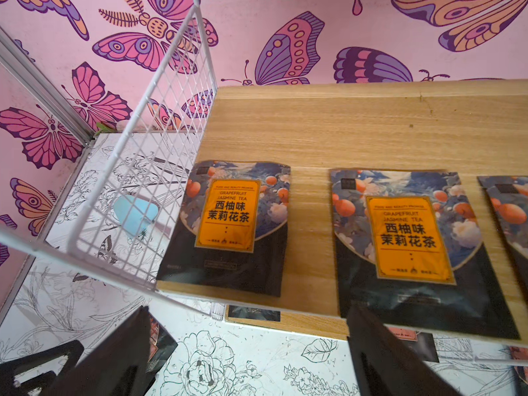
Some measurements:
Estimate the orange-label tea bag at (411, 256)'s real width, not how big it looks in the image. Report lengths in m. -> 0.039 meters
How far away does the orange-label tea bag at (411, 256) sit from the point where this was shot in m? -> 0.128 meters
